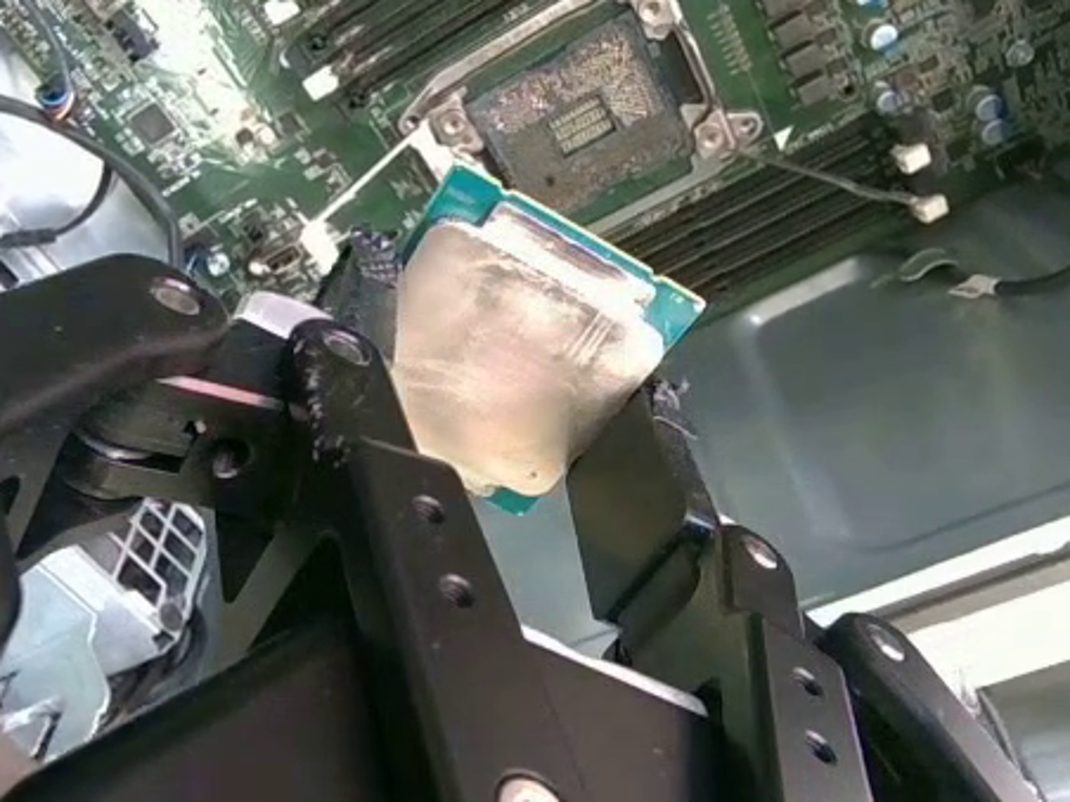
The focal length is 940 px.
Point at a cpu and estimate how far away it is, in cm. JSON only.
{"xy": [517, 360], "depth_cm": 14.5}
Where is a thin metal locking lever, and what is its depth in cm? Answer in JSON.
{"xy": [858, 188], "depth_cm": 31.1}
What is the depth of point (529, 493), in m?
0.161
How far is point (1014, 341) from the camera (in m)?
0.269
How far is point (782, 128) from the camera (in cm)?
30.5
